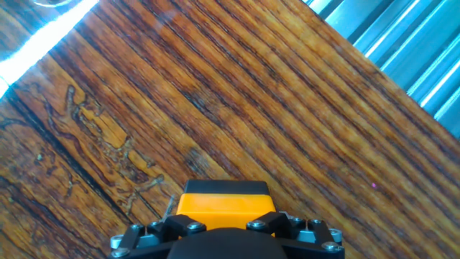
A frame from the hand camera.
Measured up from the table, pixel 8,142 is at 0.0 cm.
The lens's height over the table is 33.1 cm.
